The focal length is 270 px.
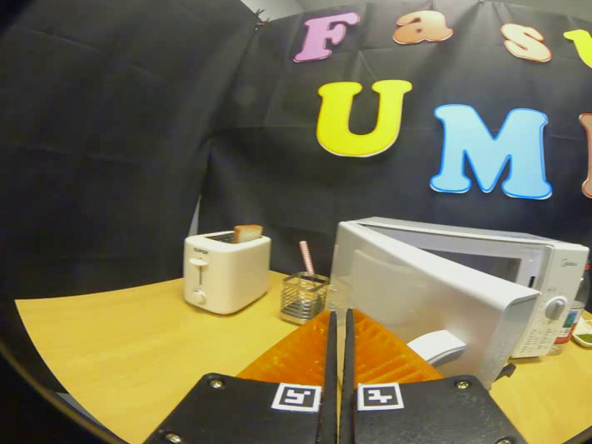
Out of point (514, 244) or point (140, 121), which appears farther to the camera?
point (140, 121)

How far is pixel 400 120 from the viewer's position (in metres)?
0.701

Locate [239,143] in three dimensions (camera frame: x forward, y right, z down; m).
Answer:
(0.982, -0.223, -0.332)

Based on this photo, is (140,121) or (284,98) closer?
(140,121)

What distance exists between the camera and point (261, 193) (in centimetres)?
93.3

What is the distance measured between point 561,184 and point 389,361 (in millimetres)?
769

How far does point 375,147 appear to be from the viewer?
2.416 feet

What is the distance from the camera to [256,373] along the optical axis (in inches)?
3.40

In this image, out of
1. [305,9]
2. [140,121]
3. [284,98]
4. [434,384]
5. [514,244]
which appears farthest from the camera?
[305,9]

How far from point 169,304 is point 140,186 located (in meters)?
0.561

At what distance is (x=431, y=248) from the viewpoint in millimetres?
358

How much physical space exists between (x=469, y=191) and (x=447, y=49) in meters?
0.577

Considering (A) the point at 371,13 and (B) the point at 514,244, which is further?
(A) the point at 371,13

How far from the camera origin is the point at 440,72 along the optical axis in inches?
25.27

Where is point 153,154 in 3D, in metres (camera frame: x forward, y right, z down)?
(0.869, -0.528, -0.262)

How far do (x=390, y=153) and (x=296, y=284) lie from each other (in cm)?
48.5

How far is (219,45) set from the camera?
935 millimetres

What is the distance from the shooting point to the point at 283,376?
0.278ft

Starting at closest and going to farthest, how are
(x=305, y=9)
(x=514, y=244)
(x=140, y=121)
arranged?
(x=514, y=244), (x=140, y=121), (x=305, y=9)

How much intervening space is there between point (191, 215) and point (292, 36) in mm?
986

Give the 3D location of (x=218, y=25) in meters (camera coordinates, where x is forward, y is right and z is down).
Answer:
(0.885, -0.412, -0.985)

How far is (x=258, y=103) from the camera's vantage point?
960 mm

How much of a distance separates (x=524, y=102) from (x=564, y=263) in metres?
0.612
